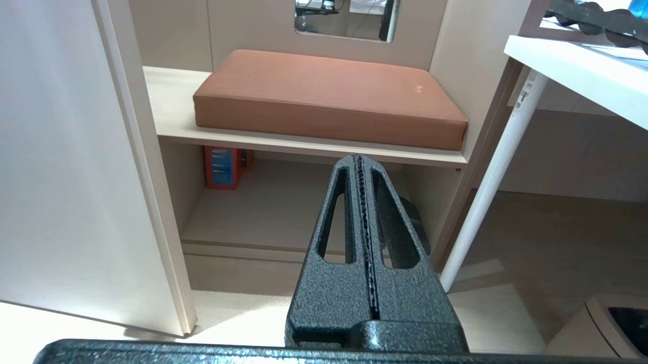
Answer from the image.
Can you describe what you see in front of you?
I see an open pale wooden cabinet with a brown cushion-like slab on its shelf and a red and blue item in the compartment below. A white table with a slanted leg stands to the right, and my dark gripper points toward the cabinet. Bright light falls across parts of the floor.
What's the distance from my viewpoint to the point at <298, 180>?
127.5 cm
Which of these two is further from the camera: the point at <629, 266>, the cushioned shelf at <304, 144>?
the point at <629, 266>
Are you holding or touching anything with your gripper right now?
No, my gripper looks closed and empty, and it isn't visibly touching anything.
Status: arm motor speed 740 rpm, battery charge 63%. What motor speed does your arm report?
740 rpm
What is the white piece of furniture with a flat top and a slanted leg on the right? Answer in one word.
Table
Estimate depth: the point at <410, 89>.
97.1 cm
